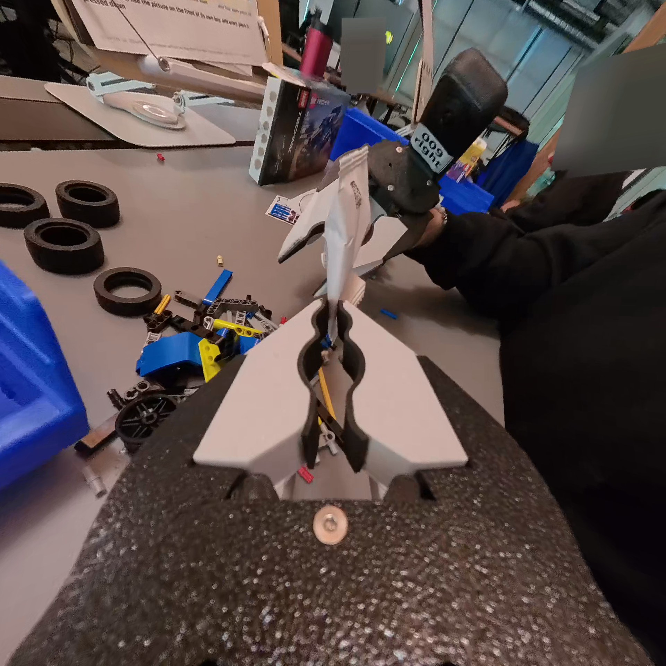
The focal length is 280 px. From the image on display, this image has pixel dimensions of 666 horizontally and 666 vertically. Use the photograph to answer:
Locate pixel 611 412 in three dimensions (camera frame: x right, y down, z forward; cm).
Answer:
(23.8, 6.8, 24.0)

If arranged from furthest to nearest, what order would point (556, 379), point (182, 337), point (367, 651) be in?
point (556, 379), point (182, 337), point (367, 651)

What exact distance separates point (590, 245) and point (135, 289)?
19.51 inches

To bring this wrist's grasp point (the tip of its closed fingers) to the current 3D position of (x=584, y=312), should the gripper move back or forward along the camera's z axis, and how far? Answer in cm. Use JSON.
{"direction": "forward", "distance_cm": 14.7}

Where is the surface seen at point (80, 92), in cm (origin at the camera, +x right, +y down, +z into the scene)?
(-36.6, -34.8, 40.5)

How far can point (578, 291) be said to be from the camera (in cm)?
31.7

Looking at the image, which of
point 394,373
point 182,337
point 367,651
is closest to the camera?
point 367,651

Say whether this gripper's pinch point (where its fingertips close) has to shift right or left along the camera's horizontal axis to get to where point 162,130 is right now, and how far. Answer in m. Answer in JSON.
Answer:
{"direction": "left", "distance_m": 0.266}

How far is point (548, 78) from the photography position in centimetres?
482.2

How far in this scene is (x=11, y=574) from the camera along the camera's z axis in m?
0.12

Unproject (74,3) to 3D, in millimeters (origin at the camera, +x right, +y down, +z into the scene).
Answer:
(-231, -294, 250)

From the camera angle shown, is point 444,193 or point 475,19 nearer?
point 444,193

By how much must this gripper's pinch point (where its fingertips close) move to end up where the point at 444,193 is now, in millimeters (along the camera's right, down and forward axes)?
(357, -433, 745)

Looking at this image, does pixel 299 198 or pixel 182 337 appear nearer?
pixel 182 337

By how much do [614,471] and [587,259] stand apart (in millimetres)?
244

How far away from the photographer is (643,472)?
21.5 cm

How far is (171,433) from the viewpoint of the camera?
0.07m

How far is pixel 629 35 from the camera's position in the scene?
11.774ft

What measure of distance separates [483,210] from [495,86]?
2.672ft

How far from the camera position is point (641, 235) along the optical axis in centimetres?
28.6

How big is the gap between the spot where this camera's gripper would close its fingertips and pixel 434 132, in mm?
177

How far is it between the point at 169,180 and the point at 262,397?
401mm

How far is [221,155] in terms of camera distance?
1.551ft

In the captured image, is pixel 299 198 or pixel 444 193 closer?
pixel 299 198

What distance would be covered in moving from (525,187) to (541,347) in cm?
388.3

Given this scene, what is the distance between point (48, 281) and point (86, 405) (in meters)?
0.11

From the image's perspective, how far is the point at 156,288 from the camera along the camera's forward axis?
8.83 inches
